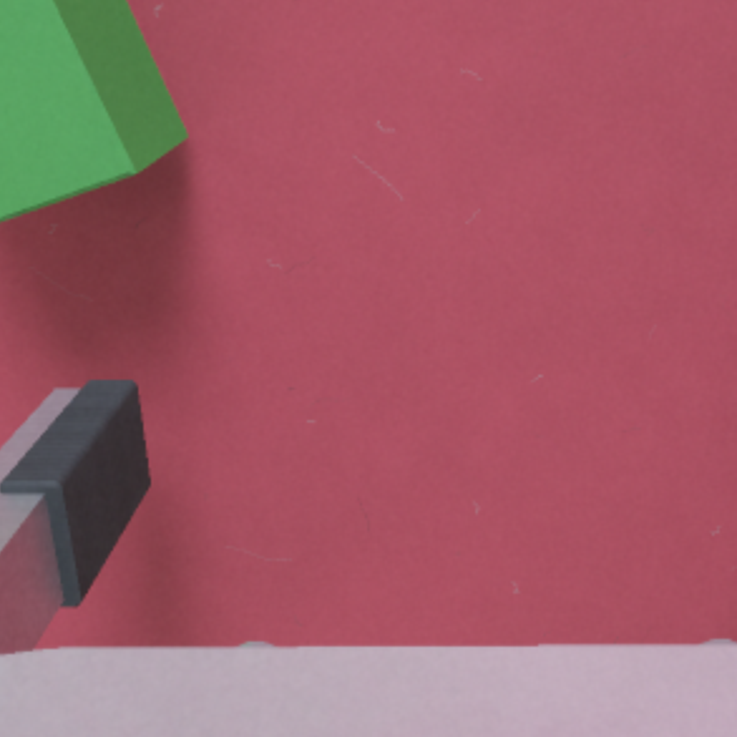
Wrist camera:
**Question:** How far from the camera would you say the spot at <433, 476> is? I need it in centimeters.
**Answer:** 17.3cm

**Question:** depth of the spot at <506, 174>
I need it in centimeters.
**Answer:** 14.9cm

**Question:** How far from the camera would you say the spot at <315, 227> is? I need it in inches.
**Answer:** 6.2in

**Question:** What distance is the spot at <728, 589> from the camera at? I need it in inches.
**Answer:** 6.9in

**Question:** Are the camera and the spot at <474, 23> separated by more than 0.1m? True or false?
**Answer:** True

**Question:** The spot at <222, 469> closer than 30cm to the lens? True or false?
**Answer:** True

